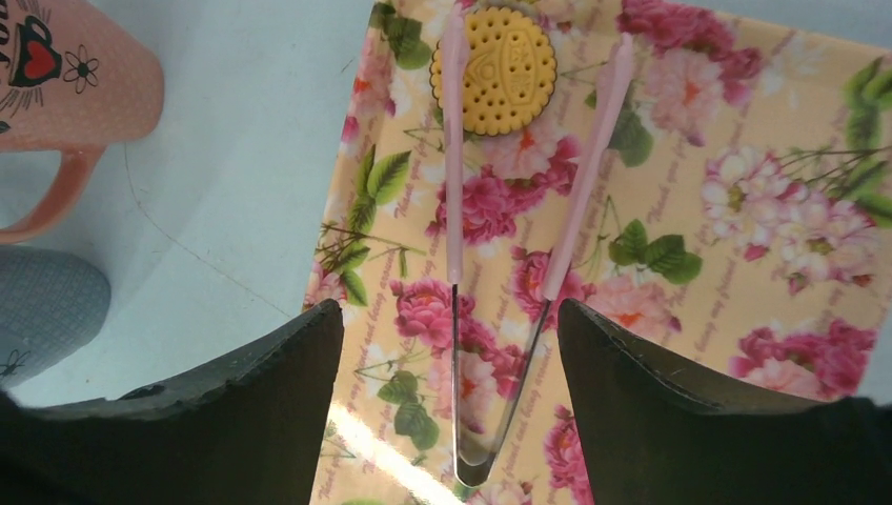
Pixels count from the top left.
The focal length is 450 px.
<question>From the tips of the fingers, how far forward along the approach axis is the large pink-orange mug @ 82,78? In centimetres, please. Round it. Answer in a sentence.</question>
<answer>Ignoring sideways offset, the large pink-orange mug @ 82,78 is ahead of the fingertips along the gripper's axis by 6 cm.</answer>
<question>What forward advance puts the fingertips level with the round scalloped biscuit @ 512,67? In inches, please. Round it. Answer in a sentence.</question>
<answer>Ignoring sideways offset, the round scalloped biscuit @ 512,67 is ahead of the fingertips along the gripper's axis by 3 in.</answer>
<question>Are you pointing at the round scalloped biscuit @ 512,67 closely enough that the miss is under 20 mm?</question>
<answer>No</answer>
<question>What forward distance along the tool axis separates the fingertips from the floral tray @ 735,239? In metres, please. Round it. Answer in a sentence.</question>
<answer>Moving straight along its axis, the tool tip reaches the level of the floral tray @ 735,239 after 0.04 m.</answer>
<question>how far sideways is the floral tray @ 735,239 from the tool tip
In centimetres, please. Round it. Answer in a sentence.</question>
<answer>The lateral offset of the floral tray @ 735,239 from the gripper fingertips is 11 cm right.</answer>
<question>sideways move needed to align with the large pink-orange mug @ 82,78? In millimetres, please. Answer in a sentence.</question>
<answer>The side-to-side move that centers the gripper on the large pink-orange mug @ 82,78 is 125 mm left.</answer>
